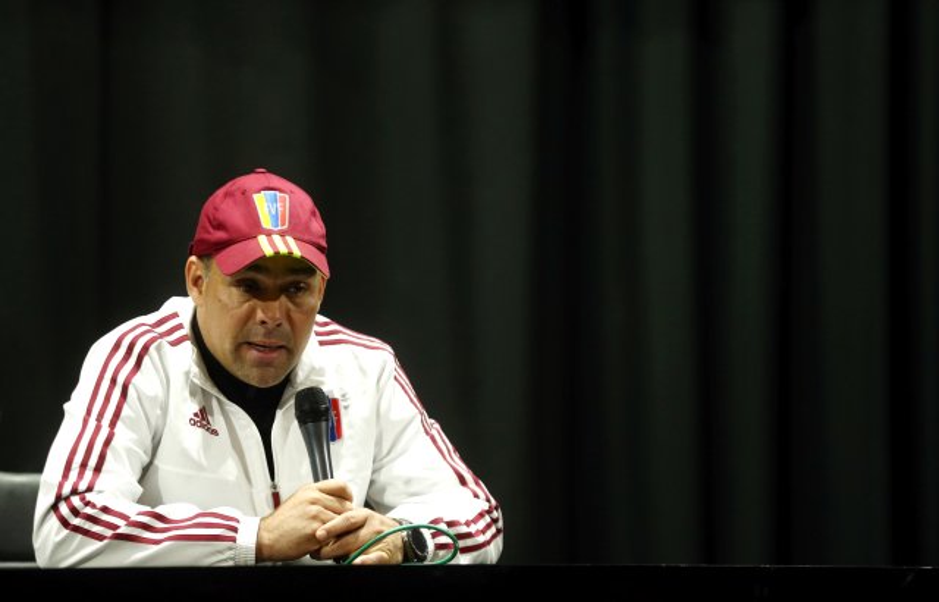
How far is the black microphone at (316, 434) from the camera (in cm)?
717.5
